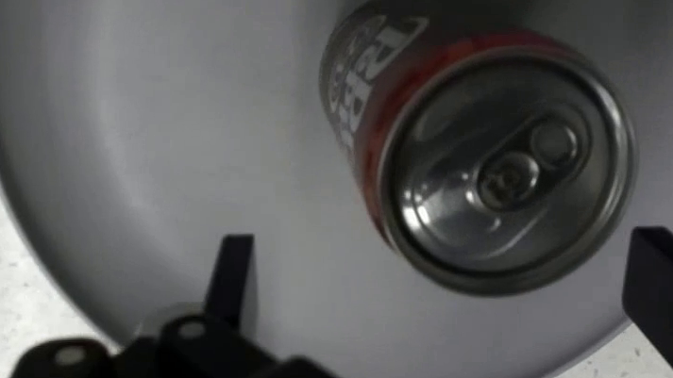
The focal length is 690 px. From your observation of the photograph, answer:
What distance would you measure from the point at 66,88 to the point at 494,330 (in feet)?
0.602

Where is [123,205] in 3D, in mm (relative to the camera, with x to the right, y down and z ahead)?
(-76, 6, 242)

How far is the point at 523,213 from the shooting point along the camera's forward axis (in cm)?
14.4

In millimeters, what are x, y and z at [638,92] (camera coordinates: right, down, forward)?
(108, -35, 251)

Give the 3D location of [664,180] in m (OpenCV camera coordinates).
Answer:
(0.123, -0.003, 0.263)

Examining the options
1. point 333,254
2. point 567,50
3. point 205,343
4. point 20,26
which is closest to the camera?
point 205,343

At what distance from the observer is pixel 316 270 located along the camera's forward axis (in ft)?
0.861

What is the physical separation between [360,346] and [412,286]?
32 mm

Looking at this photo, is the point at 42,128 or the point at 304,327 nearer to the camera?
the point at 42,128

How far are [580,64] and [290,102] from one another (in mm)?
119

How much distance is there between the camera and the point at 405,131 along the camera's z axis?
0.136 m

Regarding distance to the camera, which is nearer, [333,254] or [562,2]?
[562,2]

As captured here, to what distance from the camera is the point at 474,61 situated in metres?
0.134

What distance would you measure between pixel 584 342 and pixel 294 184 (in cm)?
13.2

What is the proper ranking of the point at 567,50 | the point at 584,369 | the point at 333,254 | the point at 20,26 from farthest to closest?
the point at 584,369 > the point at 333,254 > the point at 20,26 > the point at 567,50

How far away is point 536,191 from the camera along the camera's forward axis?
142 millimetres

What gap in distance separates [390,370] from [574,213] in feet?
0.490

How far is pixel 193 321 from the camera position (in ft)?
0.374

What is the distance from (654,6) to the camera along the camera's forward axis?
0.785ft

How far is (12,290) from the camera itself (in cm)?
25.4

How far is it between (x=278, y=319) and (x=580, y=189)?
0.497ft

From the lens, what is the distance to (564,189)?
0.143 meters

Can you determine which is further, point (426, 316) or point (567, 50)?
point (426, 316)
